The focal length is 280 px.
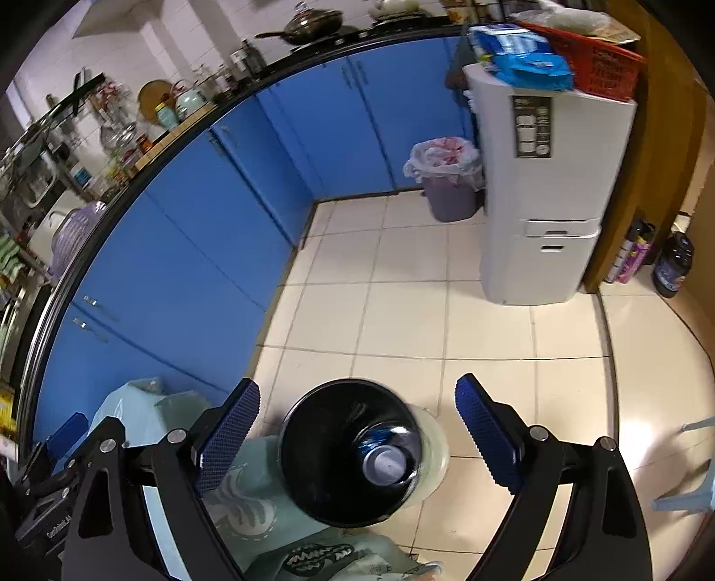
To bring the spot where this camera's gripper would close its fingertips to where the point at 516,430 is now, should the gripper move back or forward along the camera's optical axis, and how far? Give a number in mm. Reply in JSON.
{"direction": "back", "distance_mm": 59}

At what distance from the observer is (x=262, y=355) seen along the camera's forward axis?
1043 millimetres

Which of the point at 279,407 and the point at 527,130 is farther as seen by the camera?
the point at 279,407

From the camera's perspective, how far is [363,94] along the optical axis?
85.7 centimetres

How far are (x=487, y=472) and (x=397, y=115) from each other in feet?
4.203

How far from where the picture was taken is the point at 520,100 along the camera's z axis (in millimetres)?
294

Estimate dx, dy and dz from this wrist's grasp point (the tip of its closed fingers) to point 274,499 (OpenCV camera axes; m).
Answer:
(-0.125, 0.255, 0.192)

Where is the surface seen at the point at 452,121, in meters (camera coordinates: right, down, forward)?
(0.385, -0.739, 0.885)

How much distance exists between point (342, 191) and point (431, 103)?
661 mm

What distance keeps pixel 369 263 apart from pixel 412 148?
21.71 inches

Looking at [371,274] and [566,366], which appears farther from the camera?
[371,274]

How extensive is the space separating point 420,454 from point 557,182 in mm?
560

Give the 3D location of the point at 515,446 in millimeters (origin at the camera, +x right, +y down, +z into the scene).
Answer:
(47, 42, 63)

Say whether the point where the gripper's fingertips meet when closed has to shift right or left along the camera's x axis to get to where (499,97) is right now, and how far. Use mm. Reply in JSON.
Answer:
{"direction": "right", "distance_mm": 234}

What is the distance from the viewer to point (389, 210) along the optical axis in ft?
4.122

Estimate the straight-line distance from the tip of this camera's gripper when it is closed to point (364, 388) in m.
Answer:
0.281

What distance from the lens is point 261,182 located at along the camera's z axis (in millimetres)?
1003

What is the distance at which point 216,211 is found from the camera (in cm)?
82.3

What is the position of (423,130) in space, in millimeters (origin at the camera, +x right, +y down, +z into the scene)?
(275, -721, 957)

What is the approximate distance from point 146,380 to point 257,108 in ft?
3.676

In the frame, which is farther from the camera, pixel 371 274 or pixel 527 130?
pixel 371 274

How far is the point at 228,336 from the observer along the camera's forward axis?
894 millimetres

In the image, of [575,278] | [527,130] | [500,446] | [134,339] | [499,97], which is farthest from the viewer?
[575,278]

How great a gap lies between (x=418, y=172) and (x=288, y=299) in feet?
2.418

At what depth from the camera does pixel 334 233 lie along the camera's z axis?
1293mm

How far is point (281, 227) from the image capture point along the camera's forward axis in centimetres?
116.4

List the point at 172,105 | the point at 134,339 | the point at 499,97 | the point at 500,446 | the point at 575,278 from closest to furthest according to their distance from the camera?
the point at 500,446 < the point at 499,97 < the point at 134,339 < the point at 575,278 < the point at 172,105
